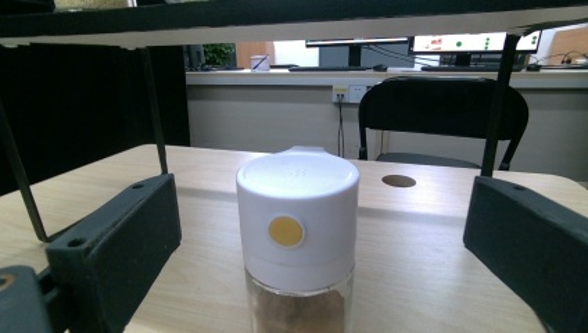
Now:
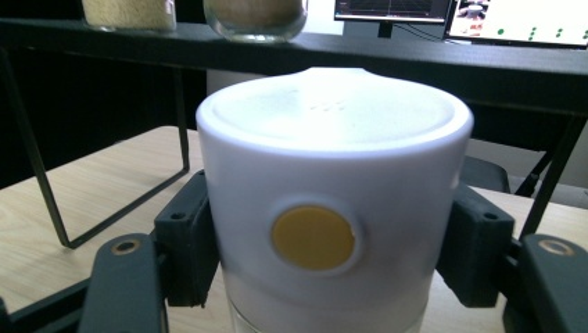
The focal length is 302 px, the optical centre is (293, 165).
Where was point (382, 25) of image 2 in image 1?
[351, 49]
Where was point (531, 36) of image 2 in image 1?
[487, 46]
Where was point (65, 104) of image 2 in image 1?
[48, 144]
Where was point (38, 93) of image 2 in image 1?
[19, 135]
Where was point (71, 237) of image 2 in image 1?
[49, 234]
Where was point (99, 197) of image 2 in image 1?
[78, 202]
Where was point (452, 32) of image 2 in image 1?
[416, 48]
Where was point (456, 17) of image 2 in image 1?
[417, 36]
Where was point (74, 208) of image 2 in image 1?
[52, 213]
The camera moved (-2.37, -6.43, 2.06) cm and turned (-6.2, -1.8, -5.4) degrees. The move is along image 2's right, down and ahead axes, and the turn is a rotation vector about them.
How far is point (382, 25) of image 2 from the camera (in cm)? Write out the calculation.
In image 1: (351, 49)
Lens distortion: small
With the camera's turn undone = (351, 49) rotated by (6.2, 1.8, 5.4) degrees = (377, 16)
Parallax in y = 16 - 25 = -9 px, too small to triangulate
Estimated depth ≈ 171.5 cm
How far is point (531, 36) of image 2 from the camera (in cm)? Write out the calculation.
In image 1: (487, 46)
Lens distortion: small
With the camera's turn undone = (487, 46) rotated by (6.2, 1.8, 5.4) degrees = (523, 24)
Parallax in y = 24 - 36 = -12 px
Pixels from centre = 24 - 165 = -141 px
Depth = (focal length * move down - pixels from centre * move ahead) / parallax = (302 * (-6.43) - (-141) * 2.06) / (-12) = (-1941.86 - (-290.46)) / (-12) = -1651.4 / (-12) = 137.6 cm
